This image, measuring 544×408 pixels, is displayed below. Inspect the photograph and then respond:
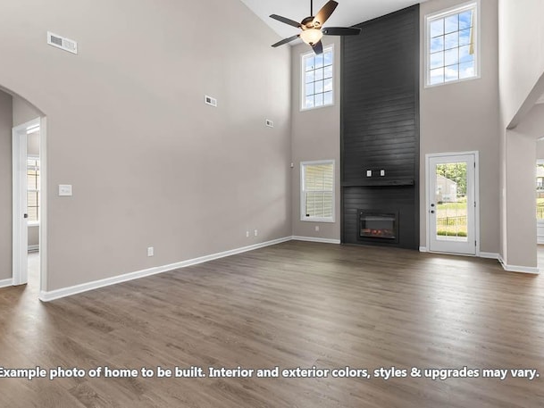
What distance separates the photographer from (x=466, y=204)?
6.10 m

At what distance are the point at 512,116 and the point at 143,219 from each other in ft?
18.0

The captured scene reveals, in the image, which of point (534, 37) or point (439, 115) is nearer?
point (534, 37)

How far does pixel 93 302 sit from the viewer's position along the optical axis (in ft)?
11.2

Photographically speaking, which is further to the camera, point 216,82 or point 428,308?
point 216,82

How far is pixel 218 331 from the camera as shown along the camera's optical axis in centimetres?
268

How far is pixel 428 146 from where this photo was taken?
21.3ft

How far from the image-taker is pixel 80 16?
3743mm

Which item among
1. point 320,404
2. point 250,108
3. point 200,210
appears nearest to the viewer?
point 320,404

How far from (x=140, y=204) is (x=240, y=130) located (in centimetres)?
289

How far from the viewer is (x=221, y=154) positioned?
5.98m

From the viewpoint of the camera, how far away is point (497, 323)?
2.84m

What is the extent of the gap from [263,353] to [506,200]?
4.71 meters

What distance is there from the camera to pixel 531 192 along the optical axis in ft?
15.2

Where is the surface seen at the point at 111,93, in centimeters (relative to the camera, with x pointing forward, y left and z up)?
(408, 223, 153)

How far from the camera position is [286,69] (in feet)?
26.6

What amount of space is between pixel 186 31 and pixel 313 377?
5520mm

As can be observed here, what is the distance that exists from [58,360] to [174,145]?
3.52 m

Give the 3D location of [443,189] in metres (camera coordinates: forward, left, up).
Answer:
(6.33, -3.62, 0.30)

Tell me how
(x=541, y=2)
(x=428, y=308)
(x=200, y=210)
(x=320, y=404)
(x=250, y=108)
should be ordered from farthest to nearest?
(x=250, y=108)
(x=200, y=210)
(x=428, y=308)
(x=541, y=2)
(x=320, y=404)

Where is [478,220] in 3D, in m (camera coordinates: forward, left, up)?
(5.97, -4.10, -0.32)

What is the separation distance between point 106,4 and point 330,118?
5.35 m
